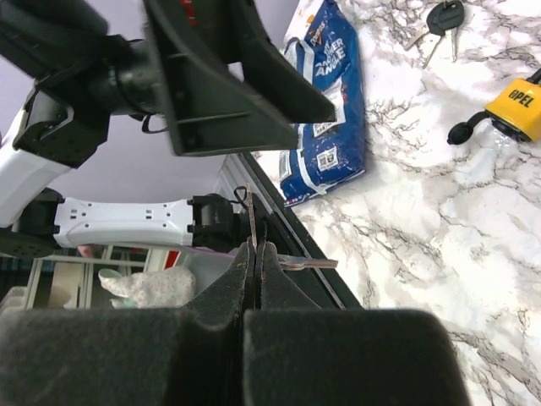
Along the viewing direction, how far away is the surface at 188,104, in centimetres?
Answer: 21.2 cm
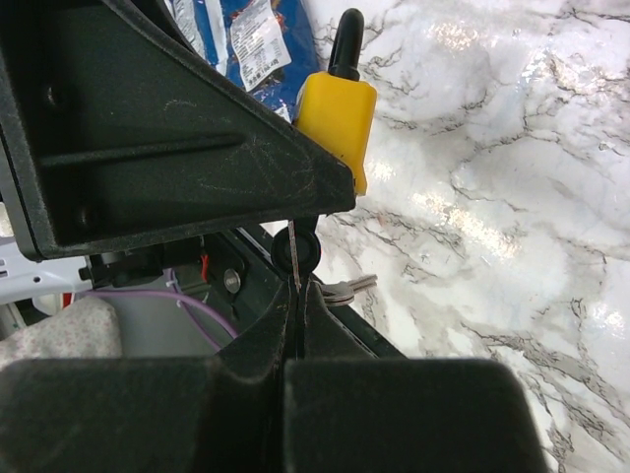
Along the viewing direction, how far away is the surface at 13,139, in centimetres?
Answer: 8.7 cm
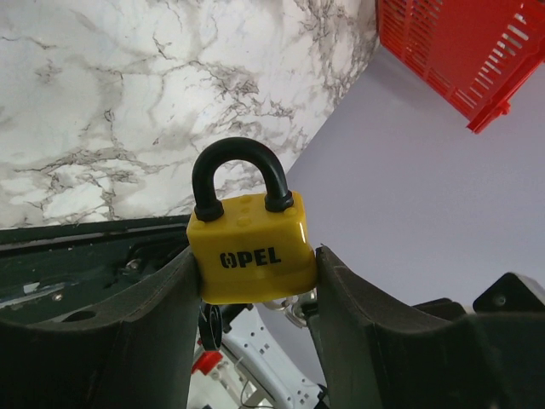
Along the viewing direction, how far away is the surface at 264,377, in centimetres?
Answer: 49.0 cm
